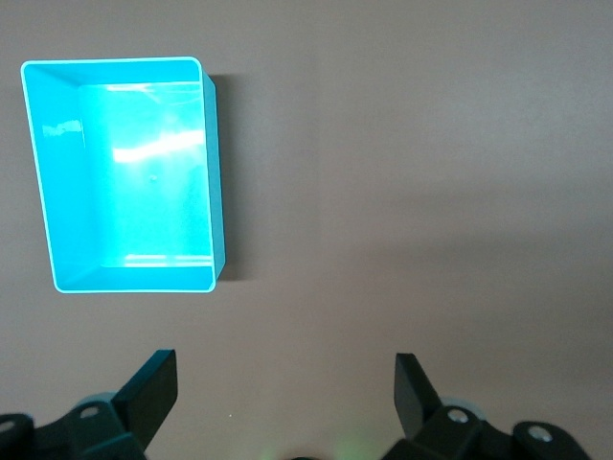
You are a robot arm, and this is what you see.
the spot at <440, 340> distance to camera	64.9 centimetres
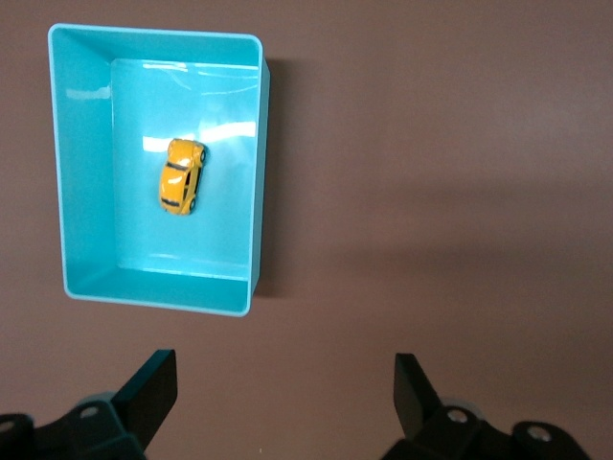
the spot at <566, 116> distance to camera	47.6 centimetres
